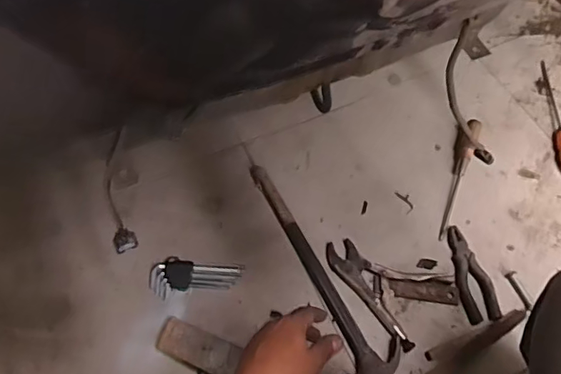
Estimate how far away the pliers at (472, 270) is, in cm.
87.5
